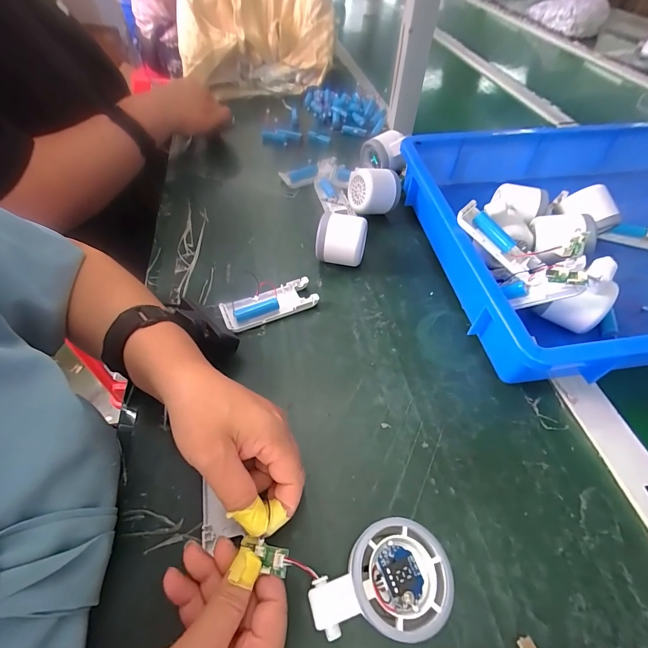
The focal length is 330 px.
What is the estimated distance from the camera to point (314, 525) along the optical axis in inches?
10.25

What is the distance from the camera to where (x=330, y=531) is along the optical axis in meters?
0.258

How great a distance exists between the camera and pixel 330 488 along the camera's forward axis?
272 mm

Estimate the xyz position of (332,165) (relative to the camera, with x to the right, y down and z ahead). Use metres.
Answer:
(0.014, -0.260, 0.547)

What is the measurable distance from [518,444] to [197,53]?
2.924ft

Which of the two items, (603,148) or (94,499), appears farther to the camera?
(603,148)

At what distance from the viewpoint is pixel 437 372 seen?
334 mm

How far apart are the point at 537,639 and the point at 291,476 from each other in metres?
0.191

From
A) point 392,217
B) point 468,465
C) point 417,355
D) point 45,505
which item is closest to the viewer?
point 45,505

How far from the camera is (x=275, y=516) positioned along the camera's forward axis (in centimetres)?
22.5

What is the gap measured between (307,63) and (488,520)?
0.830m

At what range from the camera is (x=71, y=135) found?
438mm

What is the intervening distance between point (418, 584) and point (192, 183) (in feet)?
1.892

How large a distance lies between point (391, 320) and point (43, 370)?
30.5cm

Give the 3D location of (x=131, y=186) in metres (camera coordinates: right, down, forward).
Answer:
(-0.290, -0.206, 0.501)

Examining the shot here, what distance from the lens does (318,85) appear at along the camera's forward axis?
2.326 feet

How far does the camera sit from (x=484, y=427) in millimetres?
301

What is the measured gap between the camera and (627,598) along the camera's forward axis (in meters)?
0.229

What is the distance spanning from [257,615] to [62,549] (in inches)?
4.83

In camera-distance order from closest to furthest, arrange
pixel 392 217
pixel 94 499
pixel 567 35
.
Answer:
pixel 94 499, pixel 392 217, pixel 567 35

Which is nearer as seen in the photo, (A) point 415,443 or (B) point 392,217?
(A) point 415,443

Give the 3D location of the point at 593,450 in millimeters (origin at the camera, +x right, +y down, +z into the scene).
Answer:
(232, 109, 288)

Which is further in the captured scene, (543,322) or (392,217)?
(392,217)
